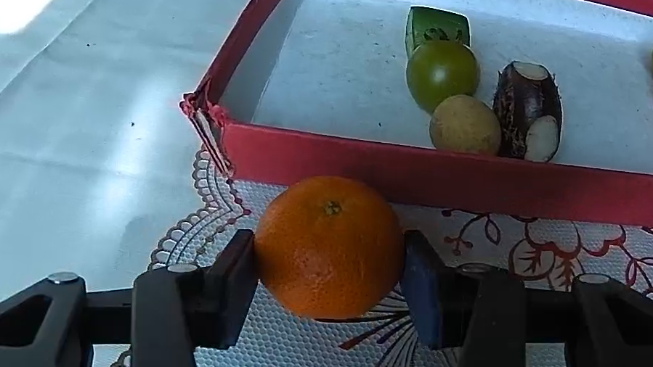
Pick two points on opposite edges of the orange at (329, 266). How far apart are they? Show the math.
Real size ≈ 3.8 cm
Edge pixels: (329, 176), (329, 318)
Apparent size = 318 - 176 = 142 px
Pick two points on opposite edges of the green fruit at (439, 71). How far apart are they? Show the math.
Real size ≈ 3.3 cm
Edge pixels: (407, 86), (475, 55)
Apparent size = √((475 - 407)² + (86 - 55)²) = 75 px
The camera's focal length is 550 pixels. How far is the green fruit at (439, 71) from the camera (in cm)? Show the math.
Distance from the camera = focal length · real size / apparent size = 550 · 3.3 / 75 = 24.2 cm
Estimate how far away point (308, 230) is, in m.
0.13
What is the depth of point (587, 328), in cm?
7.6
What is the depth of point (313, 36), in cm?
29.9
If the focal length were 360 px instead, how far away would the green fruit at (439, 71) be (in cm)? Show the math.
Distance from the camera = focal length · real size / apparent size = 360 · 3.3 / 75 = 15.8 cm
